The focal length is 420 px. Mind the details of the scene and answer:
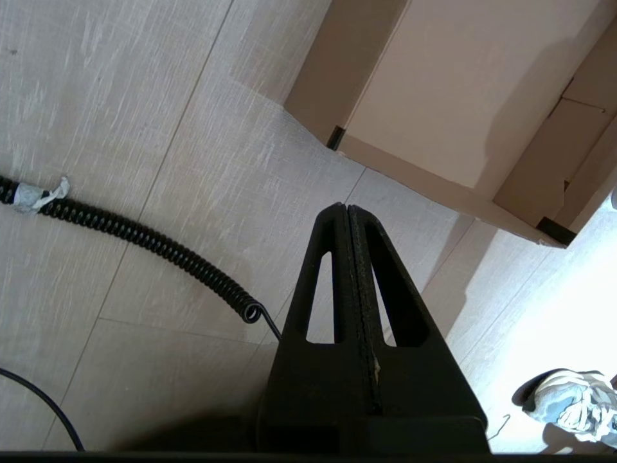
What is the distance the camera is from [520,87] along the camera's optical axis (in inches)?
18.48

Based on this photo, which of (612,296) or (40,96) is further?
(612,296)

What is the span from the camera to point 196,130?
38.3 centimetres

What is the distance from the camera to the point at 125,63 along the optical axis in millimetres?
342

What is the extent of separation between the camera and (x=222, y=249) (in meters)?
0.454

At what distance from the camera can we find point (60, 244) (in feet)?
1.284

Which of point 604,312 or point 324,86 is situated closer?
point 324,86

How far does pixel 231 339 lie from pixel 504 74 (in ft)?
1.451

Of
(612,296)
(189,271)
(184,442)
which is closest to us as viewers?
(189,271)

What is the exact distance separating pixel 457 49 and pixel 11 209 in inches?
17.41

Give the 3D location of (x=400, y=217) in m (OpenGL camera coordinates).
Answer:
(0.113, 0.017, -0.516)

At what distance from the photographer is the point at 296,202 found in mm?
455

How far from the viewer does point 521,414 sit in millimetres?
936

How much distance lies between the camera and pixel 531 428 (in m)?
0.994

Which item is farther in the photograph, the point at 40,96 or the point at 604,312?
the point at 604,312

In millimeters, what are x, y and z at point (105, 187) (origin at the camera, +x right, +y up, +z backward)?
(-185, 40, -382)

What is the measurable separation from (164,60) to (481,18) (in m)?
0.304

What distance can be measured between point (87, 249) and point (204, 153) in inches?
5.76

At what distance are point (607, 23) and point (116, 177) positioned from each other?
0.546 m

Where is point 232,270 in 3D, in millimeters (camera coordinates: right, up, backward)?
(-86, -44, -474)

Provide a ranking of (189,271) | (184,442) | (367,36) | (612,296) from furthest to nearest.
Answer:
(612,296) → (184,442) → (189,271) → (367,36)

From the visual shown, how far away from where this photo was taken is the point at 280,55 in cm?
37.5

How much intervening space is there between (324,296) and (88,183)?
299 millimetres
